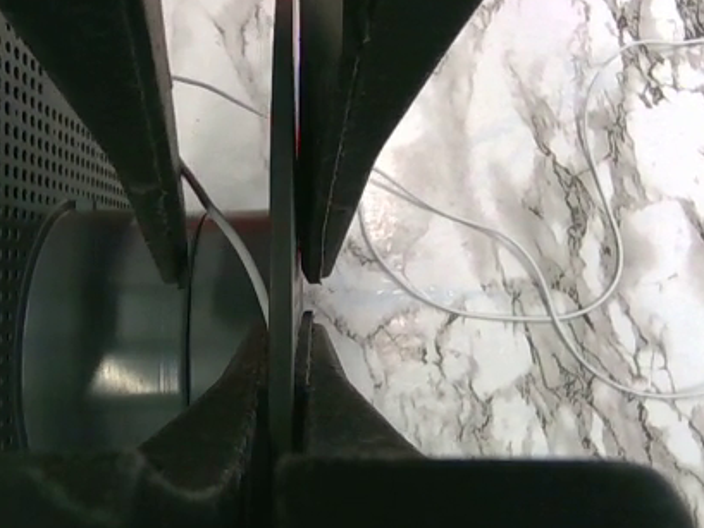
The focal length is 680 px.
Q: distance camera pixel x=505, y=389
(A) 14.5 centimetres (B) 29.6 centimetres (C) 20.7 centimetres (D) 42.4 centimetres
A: (B)
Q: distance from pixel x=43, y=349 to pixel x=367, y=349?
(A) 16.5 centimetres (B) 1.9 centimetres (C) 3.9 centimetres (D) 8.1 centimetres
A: (A)
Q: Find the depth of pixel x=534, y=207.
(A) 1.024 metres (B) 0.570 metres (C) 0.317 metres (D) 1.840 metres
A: (C)
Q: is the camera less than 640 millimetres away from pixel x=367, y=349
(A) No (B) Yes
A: (B)
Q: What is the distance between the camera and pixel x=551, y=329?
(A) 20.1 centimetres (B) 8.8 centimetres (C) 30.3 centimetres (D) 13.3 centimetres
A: (C)
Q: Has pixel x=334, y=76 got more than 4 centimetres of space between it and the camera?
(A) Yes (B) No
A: (A)
